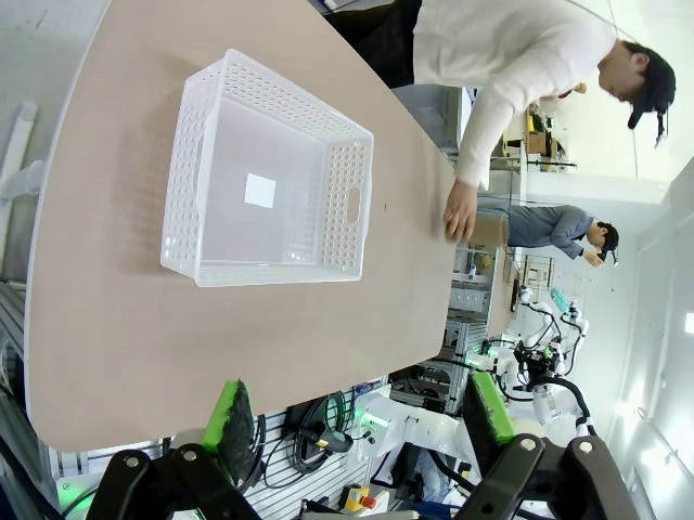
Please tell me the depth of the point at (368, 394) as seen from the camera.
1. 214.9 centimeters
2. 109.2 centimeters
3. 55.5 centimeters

2

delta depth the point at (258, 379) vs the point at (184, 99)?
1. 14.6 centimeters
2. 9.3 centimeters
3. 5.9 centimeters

1

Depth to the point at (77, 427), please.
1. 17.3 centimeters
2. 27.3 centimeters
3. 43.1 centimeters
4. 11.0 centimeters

2

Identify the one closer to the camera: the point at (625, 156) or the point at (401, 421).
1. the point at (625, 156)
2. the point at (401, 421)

2

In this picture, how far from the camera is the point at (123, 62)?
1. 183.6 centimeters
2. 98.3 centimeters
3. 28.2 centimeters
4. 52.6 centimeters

3

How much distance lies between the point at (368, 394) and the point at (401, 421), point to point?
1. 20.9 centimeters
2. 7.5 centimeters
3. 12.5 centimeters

3

